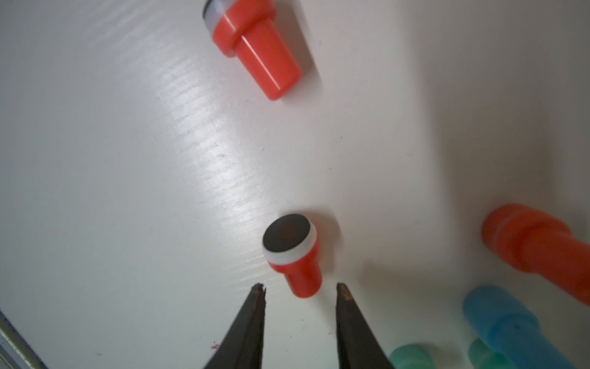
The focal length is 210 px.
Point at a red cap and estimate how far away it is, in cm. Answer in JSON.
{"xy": [244, 33], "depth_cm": 7.6}
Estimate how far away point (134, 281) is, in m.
0.13
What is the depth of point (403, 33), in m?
0.09
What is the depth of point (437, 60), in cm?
8.9
